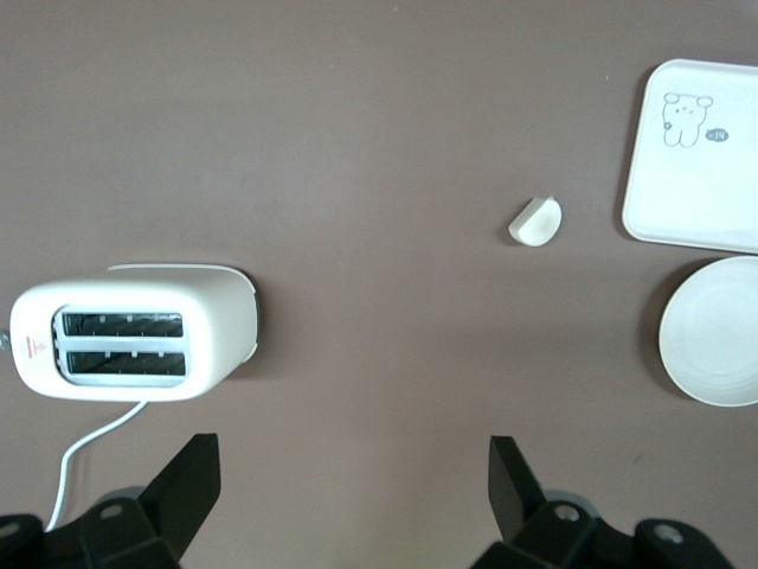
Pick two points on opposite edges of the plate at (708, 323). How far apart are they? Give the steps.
True size ≈ 18.6 cm
Edges: (708, 266), (708, 403)
Size in pixels = 403 - 266 = 137 px
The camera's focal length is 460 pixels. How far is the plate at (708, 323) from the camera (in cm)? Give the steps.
Depth = focal length × true size / size in pixels = 460 × 18.6 / 137 = 62.5 cm
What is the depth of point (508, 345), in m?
0.629
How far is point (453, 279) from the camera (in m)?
0.617
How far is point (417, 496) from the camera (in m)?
0.667
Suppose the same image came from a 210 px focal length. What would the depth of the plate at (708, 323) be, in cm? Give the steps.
Depth = focal length × true size / size in pixels = 210 × 18.6 / 137 = 28.5 cm
